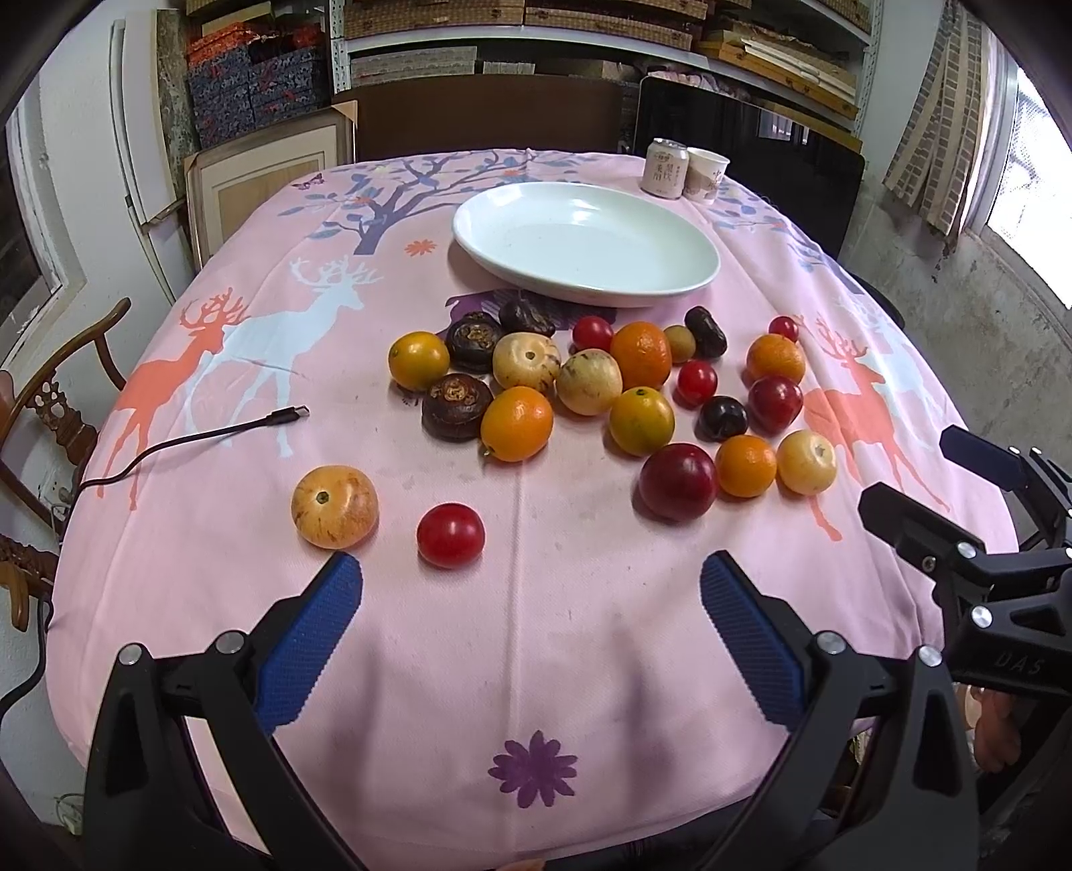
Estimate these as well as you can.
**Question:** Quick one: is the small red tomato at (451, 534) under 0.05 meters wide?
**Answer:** Yes

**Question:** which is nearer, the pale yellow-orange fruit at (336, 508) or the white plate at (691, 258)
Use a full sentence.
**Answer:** Between the pale yellow-orange fruit at (336, 508) and the white plate at (691, 258), the lens is nearest to the pale yellow-orange fruit.

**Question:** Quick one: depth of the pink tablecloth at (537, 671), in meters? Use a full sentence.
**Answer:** The pink tablecloth at (537, 671) has a depth from the camera of 0.157 meters.

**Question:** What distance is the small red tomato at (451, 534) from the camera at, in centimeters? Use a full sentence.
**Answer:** The camera is separated from the small red tomato at (451, 534) by 17.3 centimeters.

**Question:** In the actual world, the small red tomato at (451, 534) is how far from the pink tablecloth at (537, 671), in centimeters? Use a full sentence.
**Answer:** distance from the small red tomato at (451, 534) to the pink tablecloth at (537, 671) is roughly 7.0 centimeters

